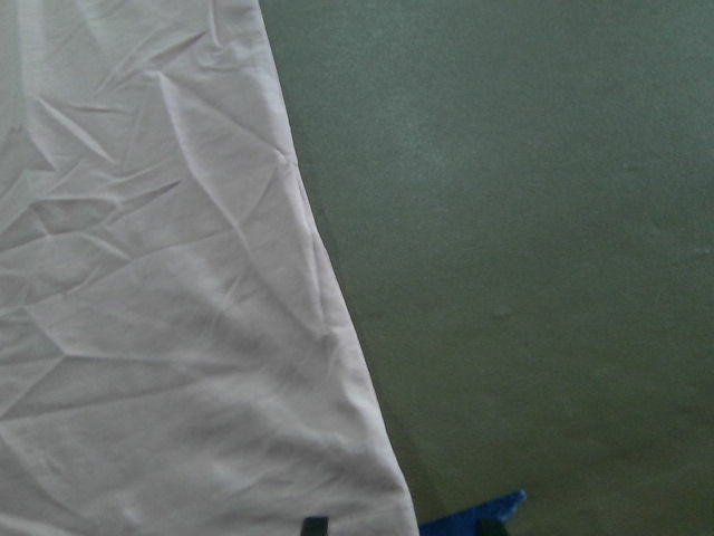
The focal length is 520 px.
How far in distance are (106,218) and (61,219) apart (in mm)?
19

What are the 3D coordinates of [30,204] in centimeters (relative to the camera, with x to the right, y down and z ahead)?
(-13.3, -2.5, 20.9)

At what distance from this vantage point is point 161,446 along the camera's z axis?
6.81 inches

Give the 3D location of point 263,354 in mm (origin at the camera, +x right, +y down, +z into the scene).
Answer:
(-33, 31, 180)

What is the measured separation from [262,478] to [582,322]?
0.389 ft

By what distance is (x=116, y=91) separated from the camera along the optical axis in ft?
0.734

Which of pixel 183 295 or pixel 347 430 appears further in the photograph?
pixel 183 295

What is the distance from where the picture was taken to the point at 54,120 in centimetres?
22.2

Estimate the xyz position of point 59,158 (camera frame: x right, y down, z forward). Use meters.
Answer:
(-0.125, -0.045, 0.215)

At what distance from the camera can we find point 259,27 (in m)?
0.229

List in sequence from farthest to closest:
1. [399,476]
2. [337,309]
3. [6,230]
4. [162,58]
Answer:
1. [162,58]
2. [6,230]
3. [337,309]
4. [399,476]

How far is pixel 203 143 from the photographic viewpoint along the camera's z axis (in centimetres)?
21.1

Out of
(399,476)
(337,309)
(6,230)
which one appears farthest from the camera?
(6,230)

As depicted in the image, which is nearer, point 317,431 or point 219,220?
point 317,431

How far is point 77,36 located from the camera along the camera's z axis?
0.237 meters

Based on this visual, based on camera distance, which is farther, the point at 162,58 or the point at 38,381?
the point at 162,58

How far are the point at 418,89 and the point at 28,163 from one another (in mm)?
166

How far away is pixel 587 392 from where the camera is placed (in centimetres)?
16.8

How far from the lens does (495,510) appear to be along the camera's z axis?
159 mm

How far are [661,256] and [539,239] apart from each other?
0.041 m

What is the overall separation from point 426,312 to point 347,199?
2.11 inches

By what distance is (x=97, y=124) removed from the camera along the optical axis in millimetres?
219
